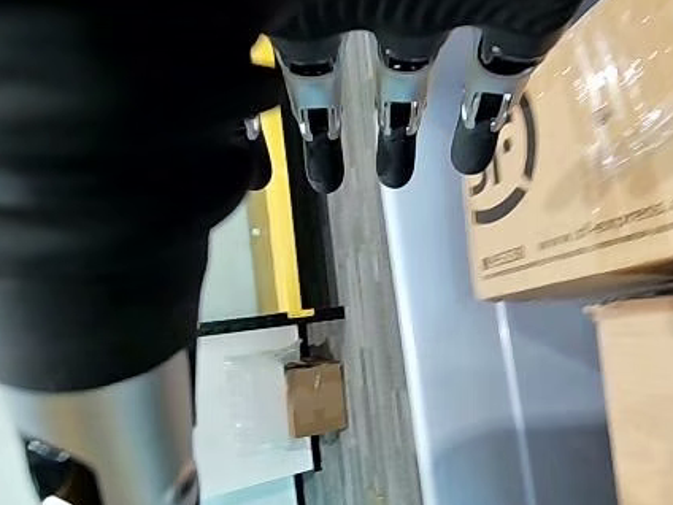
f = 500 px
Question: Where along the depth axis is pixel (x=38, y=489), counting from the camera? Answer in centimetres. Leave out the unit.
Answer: 7.1

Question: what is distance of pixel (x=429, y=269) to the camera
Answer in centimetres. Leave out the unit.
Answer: 29.0

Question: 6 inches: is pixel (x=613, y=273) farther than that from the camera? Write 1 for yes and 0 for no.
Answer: 1

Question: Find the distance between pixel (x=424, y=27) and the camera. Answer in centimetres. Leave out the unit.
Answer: 7.8

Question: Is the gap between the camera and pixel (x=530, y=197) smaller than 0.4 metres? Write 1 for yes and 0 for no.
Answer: 1

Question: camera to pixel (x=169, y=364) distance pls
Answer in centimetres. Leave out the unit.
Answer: 6.6

